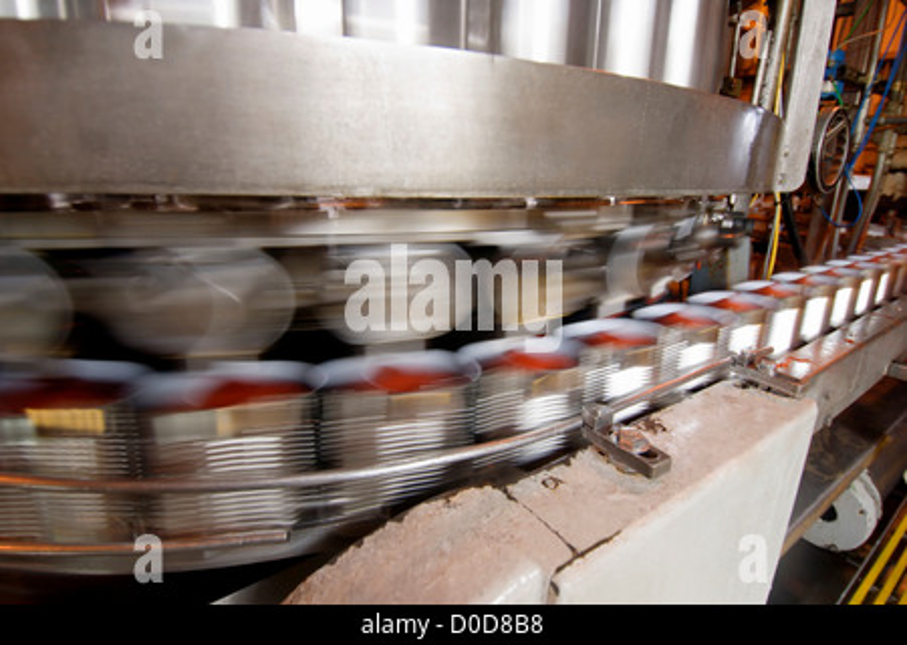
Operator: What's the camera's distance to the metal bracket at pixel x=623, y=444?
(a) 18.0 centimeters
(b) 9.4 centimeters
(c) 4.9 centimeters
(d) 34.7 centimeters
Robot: d
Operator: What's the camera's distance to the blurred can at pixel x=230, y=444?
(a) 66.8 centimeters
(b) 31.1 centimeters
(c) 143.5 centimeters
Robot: b
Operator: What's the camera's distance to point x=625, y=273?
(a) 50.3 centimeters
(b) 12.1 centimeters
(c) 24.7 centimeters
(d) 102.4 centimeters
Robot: a
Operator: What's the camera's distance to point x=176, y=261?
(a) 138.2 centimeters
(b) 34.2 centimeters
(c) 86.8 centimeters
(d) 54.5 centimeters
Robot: b
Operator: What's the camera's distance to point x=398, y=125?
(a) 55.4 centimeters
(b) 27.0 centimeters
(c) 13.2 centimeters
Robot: b
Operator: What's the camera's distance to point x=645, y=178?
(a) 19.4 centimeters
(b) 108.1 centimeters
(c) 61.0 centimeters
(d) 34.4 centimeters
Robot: d
